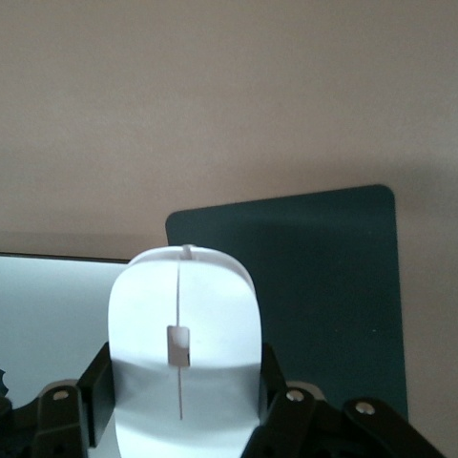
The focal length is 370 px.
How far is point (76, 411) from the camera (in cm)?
10.4
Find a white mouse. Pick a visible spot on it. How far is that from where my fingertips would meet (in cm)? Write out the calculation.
Where the fingertips would meet: pixel (186, 372), depth ~ 16.4 cm
White mouse: pixel (184, 317), depth ~ 12.6 cm
Forward = object depth - fingertip depth = 12.6 - 16.4 = -3.8 cm
Right of the fingertips ~ 0.2 cm
Down from the fingertips ~ -3.4 cm
Distance = sqrt(forward**2 + right**2 + down**2) = sqrt((-3.8)**2 + 0.2**2 + (-3.4)**2) = 5.1 cm
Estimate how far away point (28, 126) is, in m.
0.279
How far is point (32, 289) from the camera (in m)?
0.291
